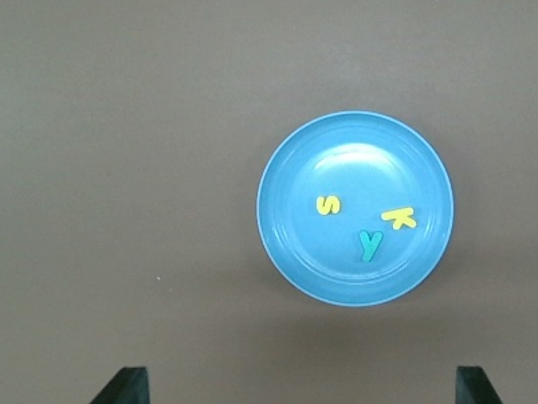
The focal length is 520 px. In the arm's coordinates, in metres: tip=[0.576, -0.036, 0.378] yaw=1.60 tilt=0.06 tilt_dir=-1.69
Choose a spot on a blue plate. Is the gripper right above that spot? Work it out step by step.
Blue plate: pixel (346, 156)
Going straight down, the gripper lands at: (349, 212)
Error right in the picture ≈ -0.002 m
Error up in the picture ≈ 0.058 m
Picture right, in the arm's axes = (cos(yaw), sin(yaw)) = (cos(1.60), sin(1.60)) = (-0.029, 1.000)
Picture up, in the arm's axes = (-sin(yaw), cos(yaw)) = (-1.000, -0.029)
Move = error right × picture right + error up × picture up = -0.002 × (-0.029, 1.000) + 0.058 × (-1.000, -0.029) = (-0.058, -0.004) m
New position = tip + move = (0.576, -0.036) + (-0.058, -0.004) = (0.518, -0.040) m
Distance to move = √((-0.058)² + (-0.004)²) = 0.058 m
Lined up (within 0.02 m)? 0.058 ≥ 0.02, so no
